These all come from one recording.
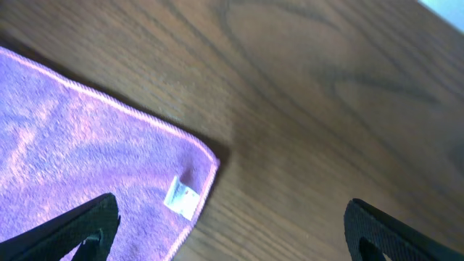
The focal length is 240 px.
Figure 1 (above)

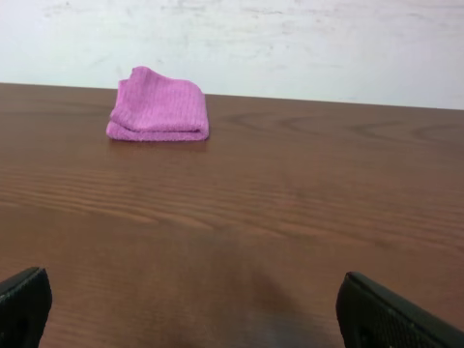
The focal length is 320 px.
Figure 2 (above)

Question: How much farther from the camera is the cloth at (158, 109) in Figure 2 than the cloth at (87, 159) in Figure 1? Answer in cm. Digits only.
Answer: 31.4

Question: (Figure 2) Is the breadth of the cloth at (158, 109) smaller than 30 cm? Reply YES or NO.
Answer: YES

